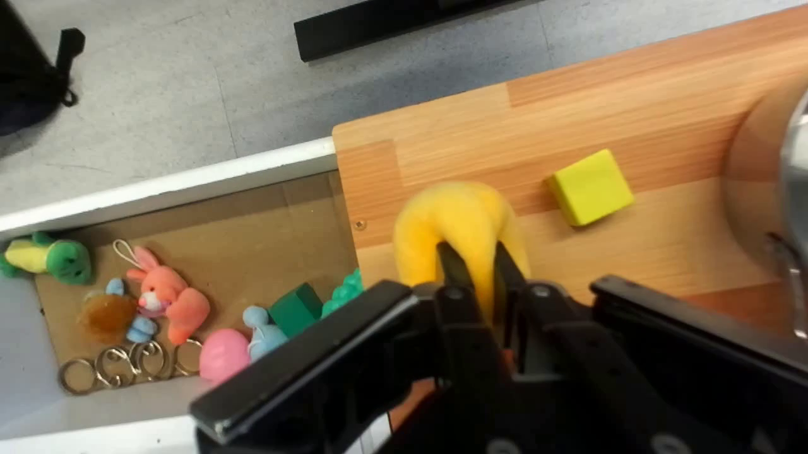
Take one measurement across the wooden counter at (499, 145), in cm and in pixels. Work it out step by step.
Physical size ≈ 21.9 cm
Edges: (332, 133), (777, 167)
Size in the image = √((777 − 332)² + (167 − 133)²) = 446 px
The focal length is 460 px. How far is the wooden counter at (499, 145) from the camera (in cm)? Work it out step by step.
Depth = focal length × physical size / size in the image = 460 × 21.9 / 446 = 22.6 cm
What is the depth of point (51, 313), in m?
0.423
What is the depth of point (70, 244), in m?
0.388
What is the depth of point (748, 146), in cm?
21.7
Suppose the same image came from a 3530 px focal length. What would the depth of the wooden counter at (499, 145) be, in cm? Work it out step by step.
Depth = focal length × physical size / size in the image = 3530 × 21.9 / 446 = 173.3 cm
